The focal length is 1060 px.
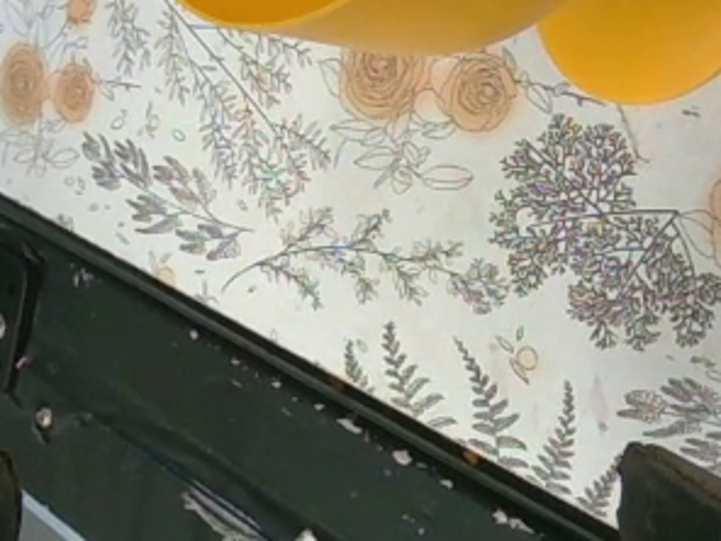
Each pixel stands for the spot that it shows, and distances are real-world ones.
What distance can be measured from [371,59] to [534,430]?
0.143 m

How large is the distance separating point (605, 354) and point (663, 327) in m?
0.021

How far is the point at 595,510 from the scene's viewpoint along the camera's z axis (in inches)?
13.17

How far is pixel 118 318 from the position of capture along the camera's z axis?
1.540 ft

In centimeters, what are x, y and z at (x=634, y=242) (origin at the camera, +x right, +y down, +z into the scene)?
(8.3, -0.8, 32.6)

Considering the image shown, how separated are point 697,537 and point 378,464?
270mm

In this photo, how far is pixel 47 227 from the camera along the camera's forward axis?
50.6cm

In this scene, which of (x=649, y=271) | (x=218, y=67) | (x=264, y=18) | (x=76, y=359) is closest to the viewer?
(x=264, y=18)

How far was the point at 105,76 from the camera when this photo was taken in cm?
47.2

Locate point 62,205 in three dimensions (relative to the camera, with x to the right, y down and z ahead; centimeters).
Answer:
(-14.1, -3.0, 49.4)

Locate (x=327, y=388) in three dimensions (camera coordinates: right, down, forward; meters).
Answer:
(-0.013, 0.046, 0.404)

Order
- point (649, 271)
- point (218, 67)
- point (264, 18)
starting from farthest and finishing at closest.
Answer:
point (218, 67) > point (649, 271) > point (264, 18)

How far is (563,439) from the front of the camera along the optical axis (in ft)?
1.117

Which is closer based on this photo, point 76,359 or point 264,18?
point 264,18

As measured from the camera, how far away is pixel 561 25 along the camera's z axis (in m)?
0.337

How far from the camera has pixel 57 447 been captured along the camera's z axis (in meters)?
0.495

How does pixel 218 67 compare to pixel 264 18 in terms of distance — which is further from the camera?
pixel 218 67

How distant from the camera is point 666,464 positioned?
5.29 inches

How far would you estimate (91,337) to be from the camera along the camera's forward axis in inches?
18.91

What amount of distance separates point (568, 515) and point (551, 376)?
0.046 meters

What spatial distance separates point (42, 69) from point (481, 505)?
0.970 feet

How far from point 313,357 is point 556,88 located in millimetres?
136
